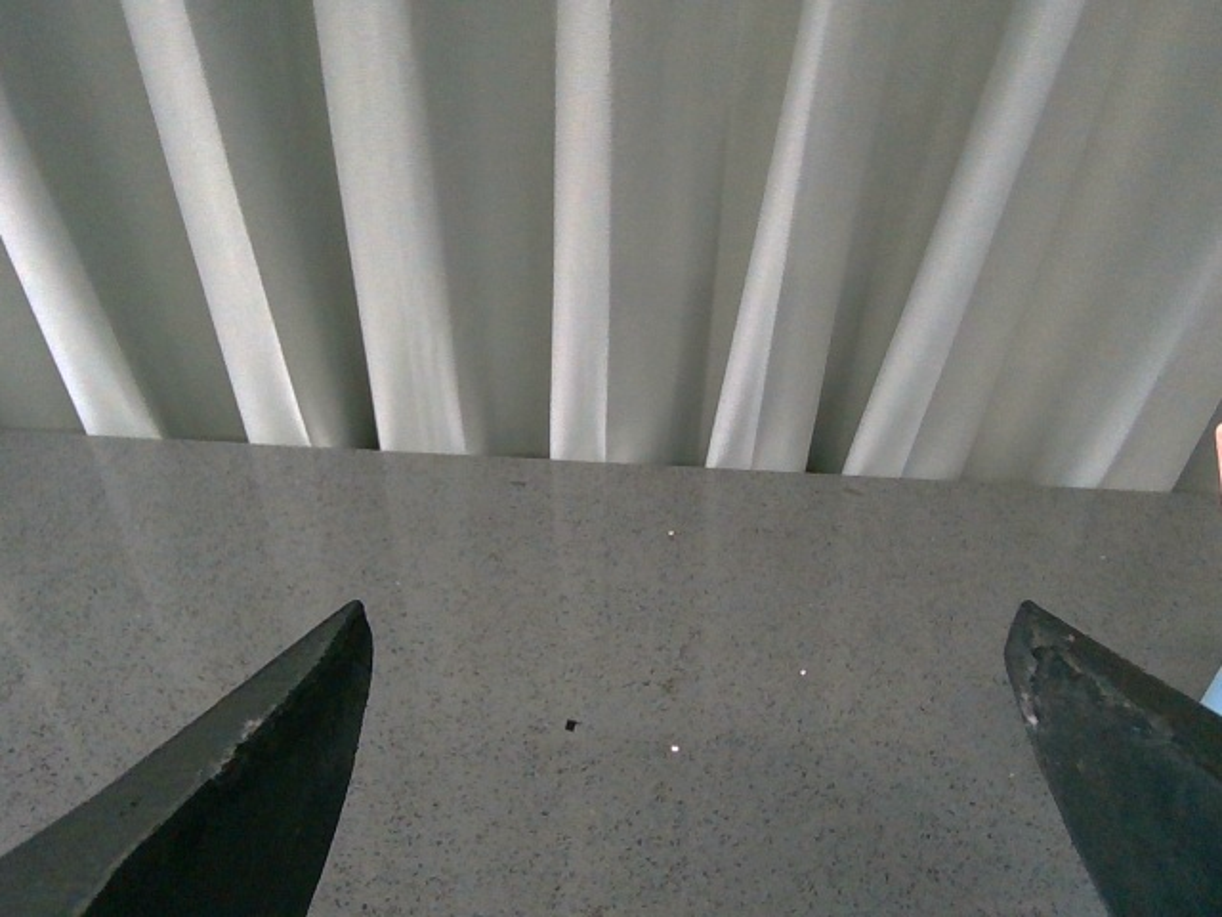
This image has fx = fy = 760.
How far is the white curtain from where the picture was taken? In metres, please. 0.521 metres
